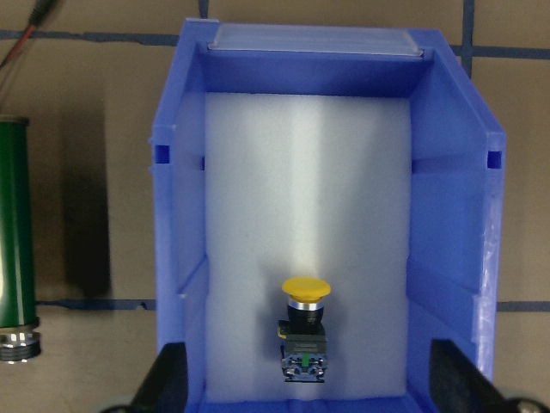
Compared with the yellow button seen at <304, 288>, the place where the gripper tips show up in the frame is lower.
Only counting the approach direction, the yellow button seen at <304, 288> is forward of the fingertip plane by 16.4 centimetres.
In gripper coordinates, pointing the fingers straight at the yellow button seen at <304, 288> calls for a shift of 1.0 centimetres to the right and 2.7 centimetres down.
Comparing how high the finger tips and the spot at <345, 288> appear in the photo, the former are lower.
